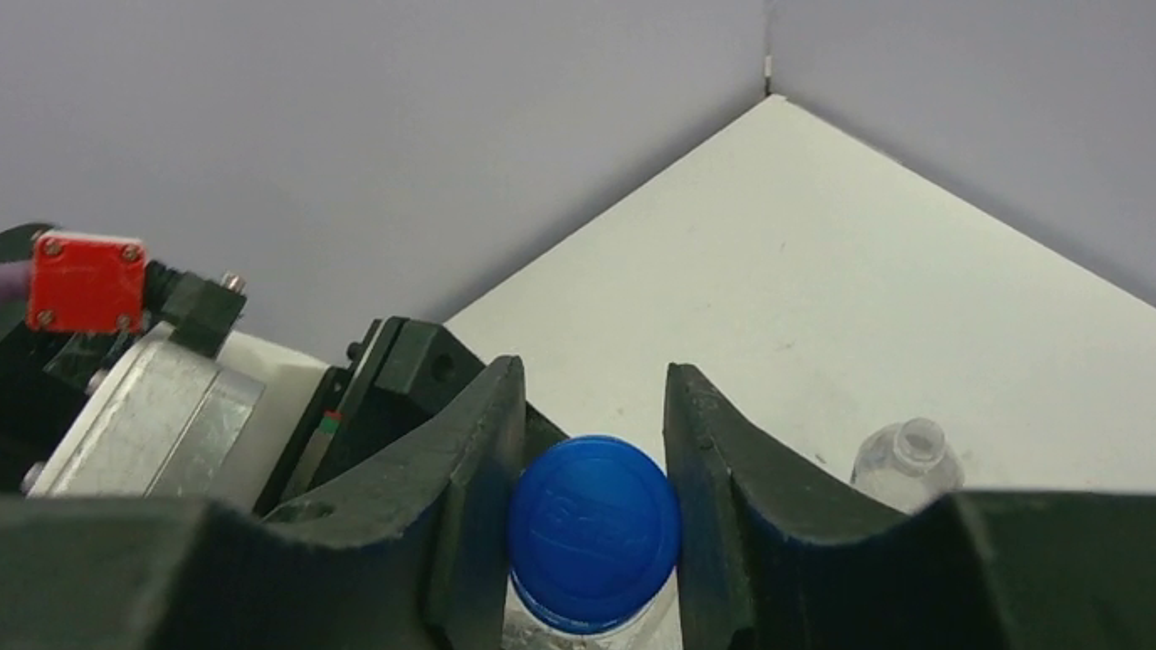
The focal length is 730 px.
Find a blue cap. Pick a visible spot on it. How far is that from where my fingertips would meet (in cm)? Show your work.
Where the fingertips would meet: at (592, 370), depth: about 14.9 cm
Blue cap: at (595, 529), depth: about 12.1 cm
Forward = object depth - fingertip depth = 12.1 - 14.9 = -2.8 cm
Right of the fingertips: about 0.1 cm
Down from the fingertips: about 2.3 cm
Distance = sqrt(forward^2 + right^2 + down^2) = sqrt((-2.8)^2 + 0.1^2 + 2.3^2) = 3.6 cm
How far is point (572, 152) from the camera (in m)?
0.820
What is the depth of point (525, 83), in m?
0.722
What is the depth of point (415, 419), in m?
0.198
